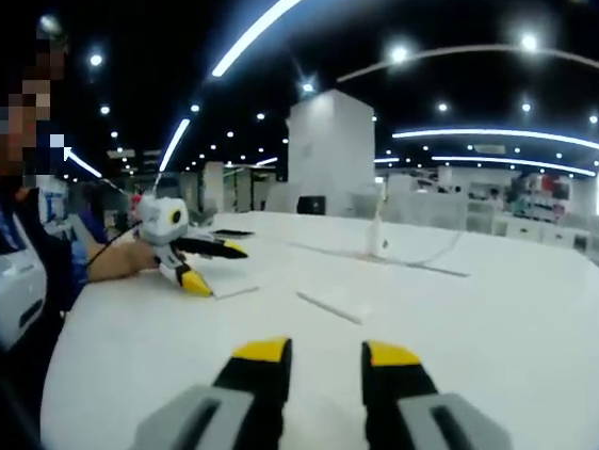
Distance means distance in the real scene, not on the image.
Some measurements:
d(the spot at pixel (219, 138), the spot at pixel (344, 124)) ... 3.21 metres.
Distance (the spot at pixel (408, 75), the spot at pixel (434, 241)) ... 3.33 metres.
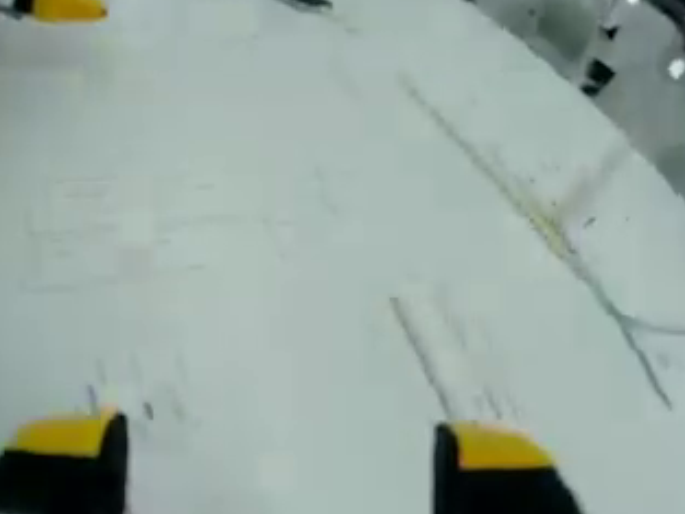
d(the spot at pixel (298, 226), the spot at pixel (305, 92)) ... 0.18 metres.
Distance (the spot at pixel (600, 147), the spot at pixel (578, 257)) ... 0.42 metres.
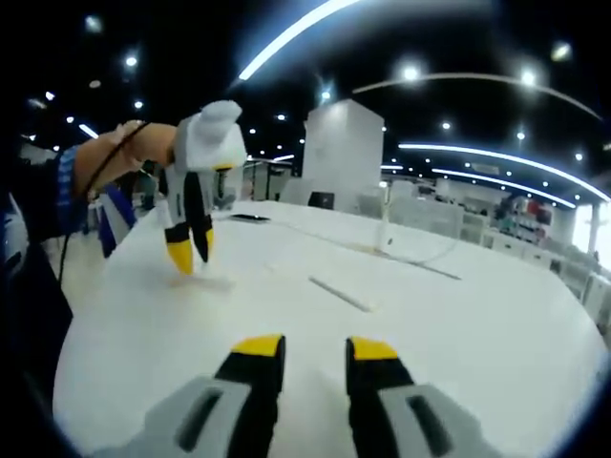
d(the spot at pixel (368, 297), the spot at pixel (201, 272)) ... 0.25 metres.
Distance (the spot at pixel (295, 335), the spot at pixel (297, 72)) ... 3.47 metres.
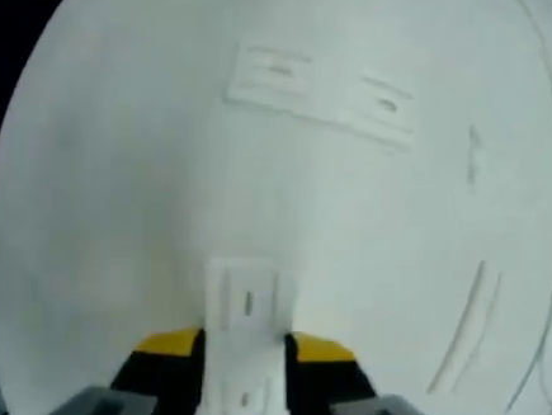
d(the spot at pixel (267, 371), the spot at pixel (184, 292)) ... 0.06 metres.
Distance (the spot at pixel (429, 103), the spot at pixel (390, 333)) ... 0.14 metres.
